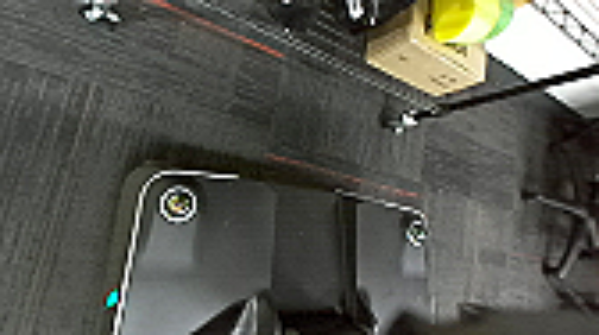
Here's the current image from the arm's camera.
Estimate depth: pixel 376,276. 690 mm
How far back is the caster at 397,119 relative to the cardboard box at 422,58, as seen by the camera? 316 mm
the camera and pixel 493,190 more than 930 mm apart? yes
Estimate the camera's range to pixel 33,172. 634 mm
Note to self: check how much farther pixel 586,130 is from the camera than pixel 408,51. 925 mm
From where the camera is, is pixel 465,201 the more distant one compared to pixel 254,229? yes
